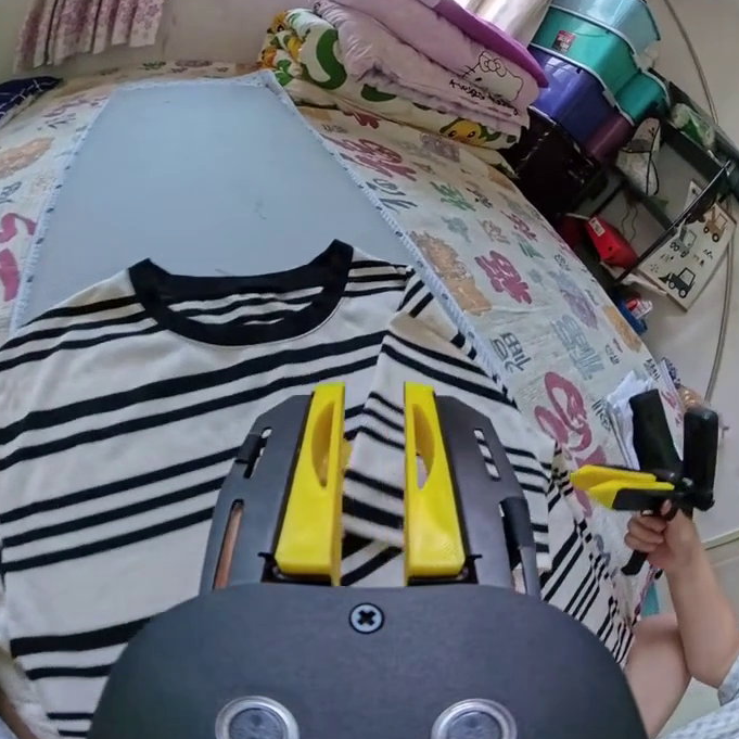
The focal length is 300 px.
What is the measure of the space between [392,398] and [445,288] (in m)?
0.250

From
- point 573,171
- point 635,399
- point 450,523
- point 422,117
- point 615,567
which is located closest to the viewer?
point 450,523

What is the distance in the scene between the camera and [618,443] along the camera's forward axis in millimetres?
490

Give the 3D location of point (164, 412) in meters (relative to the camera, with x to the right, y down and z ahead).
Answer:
(-0.165, 0.034, 0.211)

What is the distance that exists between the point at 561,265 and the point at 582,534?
2.734 ft

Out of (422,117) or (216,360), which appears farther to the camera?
(422,117)

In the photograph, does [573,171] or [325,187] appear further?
[573,171]

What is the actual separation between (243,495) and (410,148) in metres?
1.096

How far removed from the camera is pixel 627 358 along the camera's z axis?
2.453ft

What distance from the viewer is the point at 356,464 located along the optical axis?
0.253 m

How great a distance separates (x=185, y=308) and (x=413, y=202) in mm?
528

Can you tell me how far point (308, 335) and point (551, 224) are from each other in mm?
2096

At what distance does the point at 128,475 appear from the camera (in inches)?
6.96

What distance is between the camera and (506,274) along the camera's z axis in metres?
0.606

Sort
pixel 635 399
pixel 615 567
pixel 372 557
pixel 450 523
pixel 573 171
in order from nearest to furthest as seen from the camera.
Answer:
pixel 450 523 → pixel 372 557 → pixel 615 567 → pixel 635 399 → pixel 573 171

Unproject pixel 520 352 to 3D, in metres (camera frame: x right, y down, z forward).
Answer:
(0.259, -0.031, 0.484)

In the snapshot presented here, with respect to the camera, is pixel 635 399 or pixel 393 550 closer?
pixel 393 550

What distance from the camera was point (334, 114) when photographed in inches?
30.08

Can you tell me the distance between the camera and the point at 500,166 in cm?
116.3

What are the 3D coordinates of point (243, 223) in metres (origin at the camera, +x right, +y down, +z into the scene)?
(-0.166, -0.193, 0.356)

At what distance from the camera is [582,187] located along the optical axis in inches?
59.62

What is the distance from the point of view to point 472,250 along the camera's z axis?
1.931 feet

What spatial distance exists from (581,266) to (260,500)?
4.364 ft
